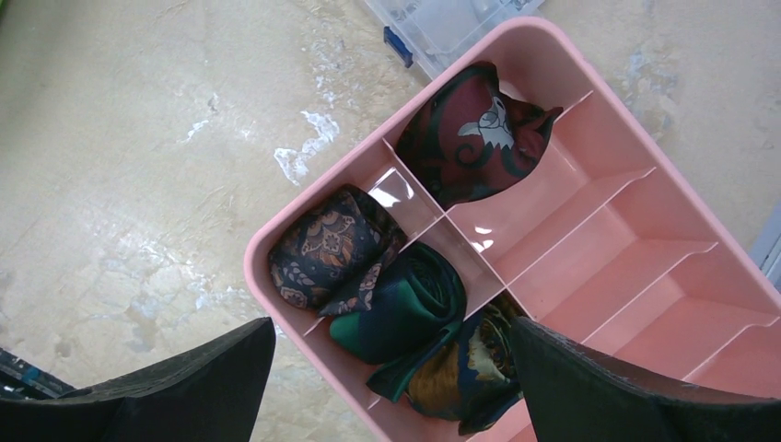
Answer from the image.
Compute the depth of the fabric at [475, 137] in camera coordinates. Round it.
0.23 meters
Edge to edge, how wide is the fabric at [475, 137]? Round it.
0.07 meters
